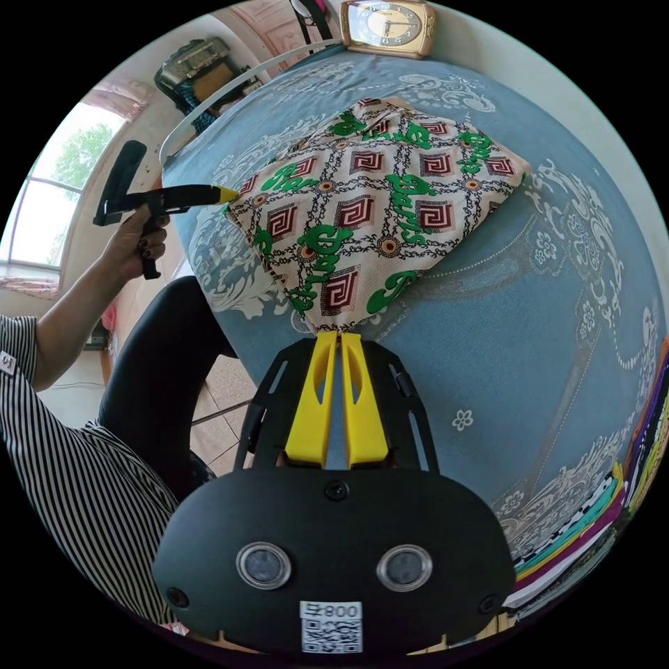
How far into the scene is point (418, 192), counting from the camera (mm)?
about 231 millimetres
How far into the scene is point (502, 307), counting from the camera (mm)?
about 213 millimetres
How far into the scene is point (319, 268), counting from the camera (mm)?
about 269 millimetres
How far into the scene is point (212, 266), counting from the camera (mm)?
about 348 millimetres
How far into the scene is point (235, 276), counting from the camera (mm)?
about 328 millimetres
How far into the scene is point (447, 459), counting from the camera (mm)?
about 227 millimetres
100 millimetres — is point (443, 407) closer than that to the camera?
no
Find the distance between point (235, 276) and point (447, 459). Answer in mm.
about 470 millimetres
